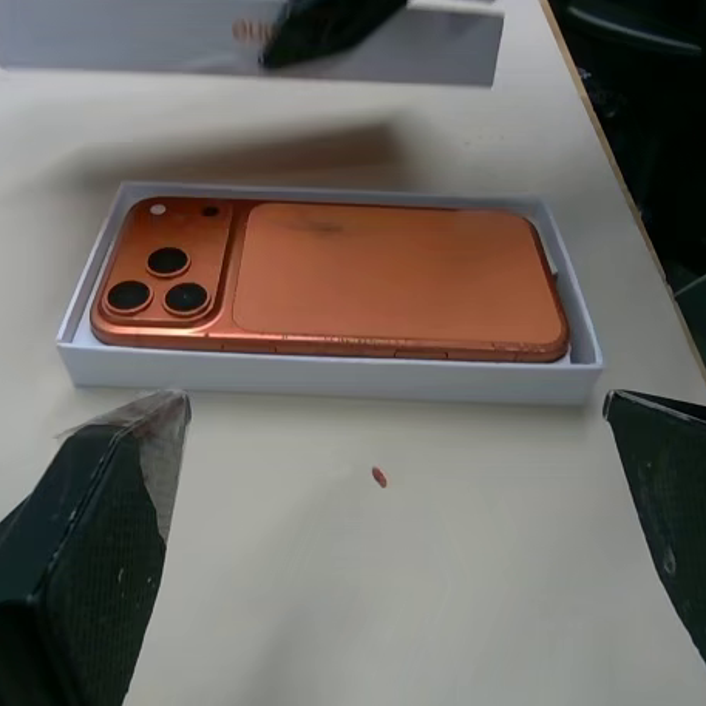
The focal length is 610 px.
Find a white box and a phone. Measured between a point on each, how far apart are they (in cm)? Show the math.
White box: at (95, 363), depth ≈ 20.8 cm
Phone: at (218, 275), depth ≈ 22.0 cm
Difference across the image ≈ 5.1 cm
Depth difference = 22.0 - 20.8 = 1.2 cm
Total distance = sqrt(difference across the image^2 + depth difference^2) = sqrt(5.1^2 + 1.2^2) = 5.2 cm
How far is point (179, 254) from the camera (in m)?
0.226
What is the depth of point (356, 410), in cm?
20.9
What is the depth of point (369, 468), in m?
0.196
